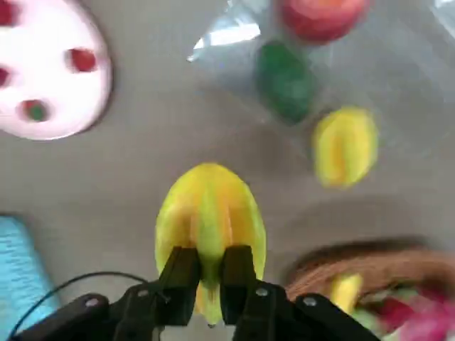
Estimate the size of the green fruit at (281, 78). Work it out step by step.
Real span ≈ 8.4 cm
Edges: (257, 54), (309, 107)
Span in pixels = √((309 − 257)² + (107 − 54)²) = 74 px
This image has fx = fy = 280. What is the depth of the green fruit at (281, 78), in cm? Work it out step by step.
Depth = focal length × real span ÷ span in pixels = 280 × 8.4 ÷ 74 = 31.8 cm
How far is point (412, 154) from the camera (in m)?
0.421
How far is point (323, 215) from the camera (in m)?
0.467
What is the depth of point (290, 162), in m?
0.428
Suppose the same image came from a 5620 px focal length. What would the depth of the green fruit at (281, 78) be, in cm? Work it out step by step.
Depth = focal length × real span ÷ span in pixels = 5620 × 8.4 ÷ 74 = 637.9 cm
